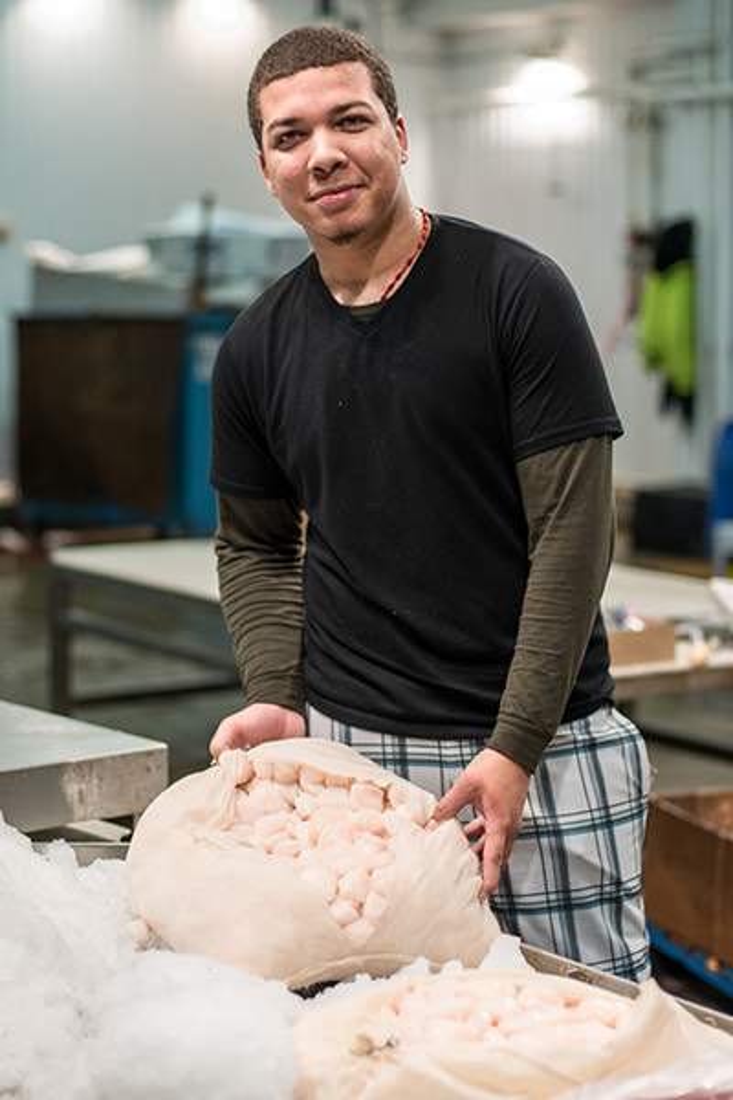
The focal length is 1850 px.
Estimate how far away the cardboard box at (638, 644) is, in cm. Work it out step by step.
Edge pixels: (609, 647), (675, 640)
True span ~ 15.5 cm
Apparent span = sqrt((675 - 609)**2 + (647 - 640)**2) = 66 px
Depth = focal length * true span / apparent span = 1850 * 15.5 / 66 = 434.5 cm
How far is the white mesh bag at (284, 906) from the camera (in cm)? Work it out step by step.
Edge pixels: (125, 862), (477, 862)
True span ~ 31.8 cm
Apparent span = 477 - 125 = 352 px
Depth = focal length * true span / apparent span = 1850 * 31.8 / 352 = 167.1 cm
